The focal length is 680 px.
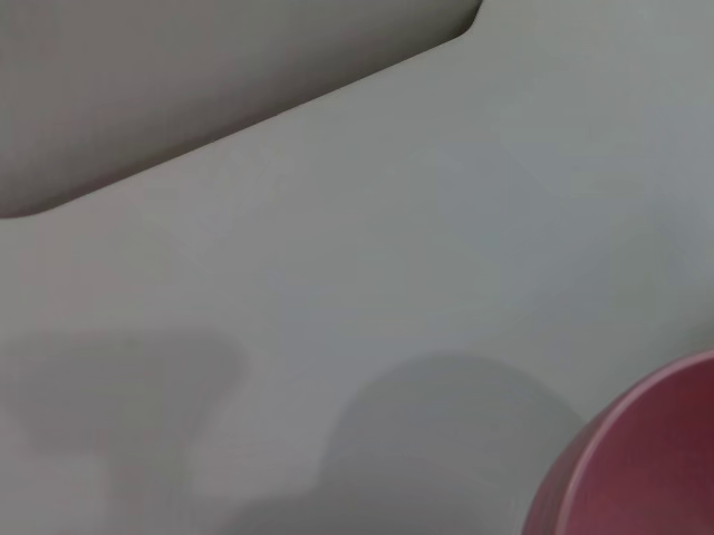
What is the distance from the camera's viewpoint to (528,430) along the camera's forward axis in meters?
0.336

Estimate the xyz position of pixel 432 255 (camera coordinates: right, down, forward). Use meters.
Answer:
(0.046, -0.008, 0.379)

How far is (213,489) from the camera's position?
296 mm

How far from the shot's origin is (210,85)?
0.393 metres

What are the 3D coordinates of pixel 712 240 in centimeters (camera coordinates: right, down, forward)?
(22.3, -1.9, 42.3)

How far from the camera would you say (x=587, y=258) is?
0.398 metres

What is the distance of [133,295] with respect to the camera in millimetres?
335

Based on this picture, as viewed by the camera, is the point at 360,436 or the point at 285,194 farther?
the point at 285,194

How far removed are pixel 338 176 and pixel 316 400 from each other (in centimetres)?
13.8

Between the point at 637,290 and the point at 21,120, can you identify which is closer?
the point at 21,120

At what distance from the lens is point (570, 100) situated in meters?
0.464

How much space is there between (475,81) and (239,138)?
167 millimetres

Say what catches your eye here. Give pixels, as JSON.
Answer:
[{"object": "pink bowl", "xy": [653, 469]}]

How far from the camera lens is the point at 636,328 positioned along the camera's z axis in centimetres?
37.9

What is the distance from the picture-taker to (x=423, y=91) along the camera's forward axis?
44.5 cm

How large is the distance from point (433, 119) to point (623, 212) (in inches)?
5.12

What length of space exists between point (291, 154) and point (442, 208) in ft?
0.309
